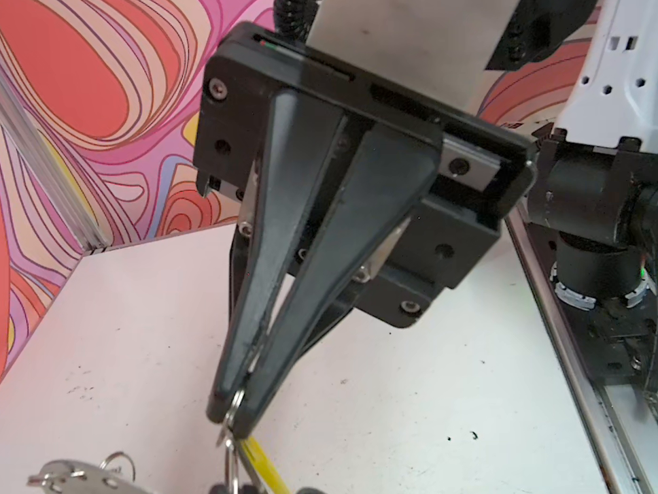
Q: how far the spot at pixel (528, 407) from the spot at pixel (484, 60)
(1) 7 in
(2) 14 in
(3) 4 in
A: (2) 14 in
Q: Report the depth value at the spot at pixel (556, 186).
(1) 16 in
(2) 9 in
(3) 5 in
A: (1) 16 in
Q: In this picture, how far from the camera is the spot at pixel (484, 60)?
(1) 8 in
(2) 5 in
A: (2) 5 in
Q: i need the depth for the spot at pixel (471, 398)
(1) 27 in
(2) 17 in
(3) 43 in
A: (2) 17 in
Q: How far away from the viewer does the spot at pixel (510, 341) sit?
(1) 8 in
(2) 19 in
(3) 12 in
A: (2) 19 in
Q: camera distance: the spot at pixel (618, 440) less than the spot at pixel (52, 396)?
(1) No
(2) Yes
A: (2) Yes
